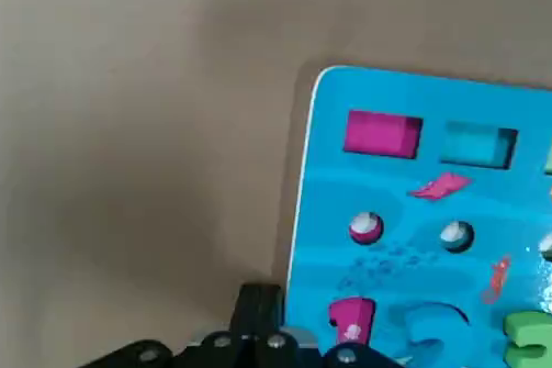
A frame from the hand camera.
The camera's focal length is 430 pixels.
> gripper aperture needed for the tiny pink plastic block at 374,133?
1.4 cm
